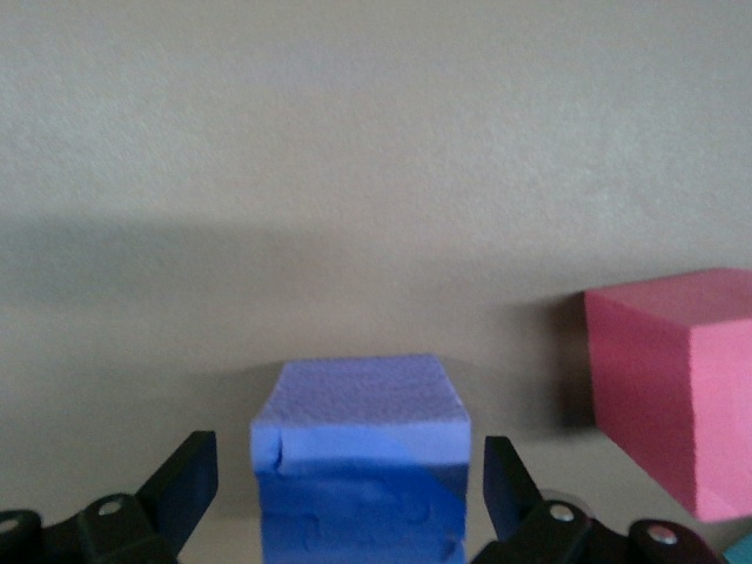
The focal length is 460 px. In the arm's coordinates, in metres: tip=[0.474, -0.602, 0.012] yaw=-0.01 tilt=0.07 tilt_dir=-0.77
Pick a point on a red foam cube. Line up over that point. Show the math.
Red foam cube: pixel (670, 340)
Spot straight below the gripper: (351, 459)
Offset right in the image: about 0.092 m
Offset up in the image: about 0.050 m
Image right, in the arm's axes = (cos(yaw), sin(yaw)) = (cos(-0.01), sin(-0.01)) = (1.000, -0.010)
Image up, in the arm's axes = (-sin(yaw), cos(yaw)) = (0.010, 1.000)
Move = offset right * image right + offset up * image up = 0.092 * (1.000, -0.010) + 0.050 * (0.010, 1.000) = (0.092, 0.049) m
New position = tip + move = (0.474, -0.602) + (0.092, 0.049) = (0.566, -0.553) m
Distance to move = sqrt(0.092^2 + 0.049^2) = 0.104 m
Lined up to begin with (within 0.02 m)? 0.104 >= 0.02, so no
